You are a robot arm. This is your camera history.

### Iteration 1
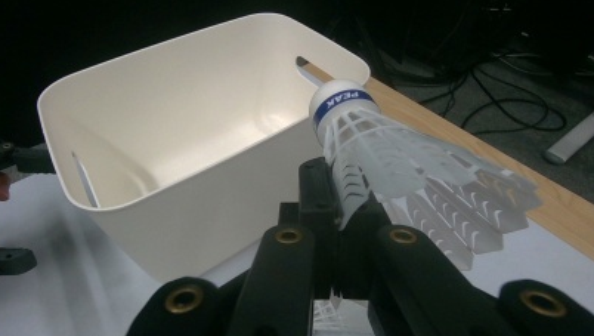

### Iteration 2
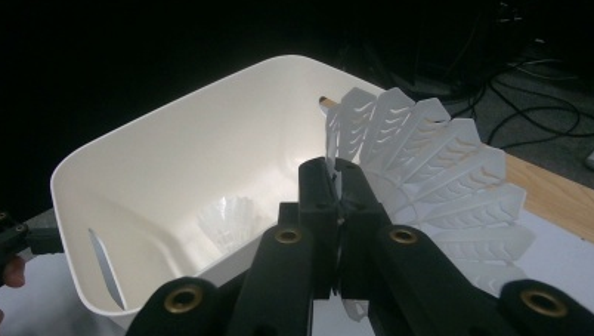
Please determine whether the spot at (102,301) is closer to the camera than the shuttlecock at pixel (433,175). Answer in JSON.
{"estimate": false}
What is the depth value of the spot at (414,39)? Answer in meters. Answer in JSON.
{"estimate_m": 1.356}
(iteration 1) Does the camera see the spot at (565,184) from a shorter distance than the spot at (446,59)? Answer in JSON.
{"estimate": true}
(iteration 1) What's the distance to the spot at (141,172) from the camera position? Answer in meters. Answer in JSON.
{"estimate_m": 0.390}
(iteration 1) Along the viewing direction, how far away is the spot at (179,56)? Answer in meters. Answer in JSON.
{"estimate_m": 0.345}
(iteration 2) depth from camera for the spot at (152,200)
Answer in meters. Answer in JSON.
{"estimate_m": 0.339}
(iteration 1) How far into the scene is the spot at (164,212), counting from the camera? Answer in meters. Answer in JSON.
{"estimate_m": 0.218}
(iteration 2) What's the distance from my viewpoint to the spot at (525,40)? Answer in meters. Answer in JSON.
{"estimate_m": 1.702}
